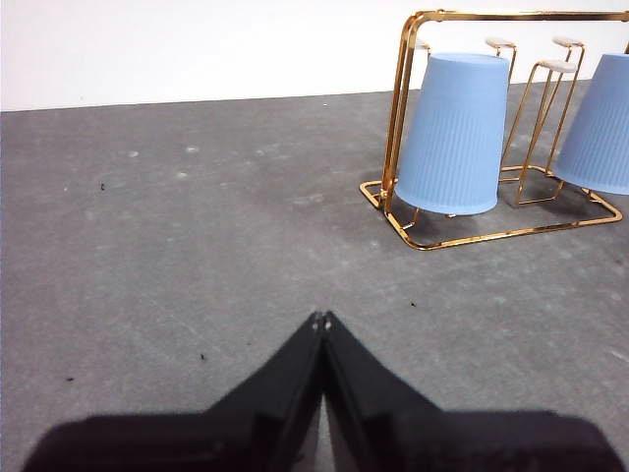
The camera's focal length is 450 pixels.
Is the point at (306, 131) further back in the scene than the point at (30, 170)? Reply YES or NO.
YES
I want to know how far the point at (85, 450) is from the point at (211, 304). Measure in centimetres.
~25.8 centimeters
Report the depth value at the point at (211, 304). Measure in centimetres.
~30.4 centimeters
Does the point at (481, 221) appear closer to the camera than the point at (506, 189) in this picture? Reply YES or NO.
YES
For this image, determine the depth of the point at (85, 450). Measure in centimetres.
~5.2 centimeters
What depth would a depth sensor at the camera report for the point at (584, 386) in centimetres?
~26.1 centimeters
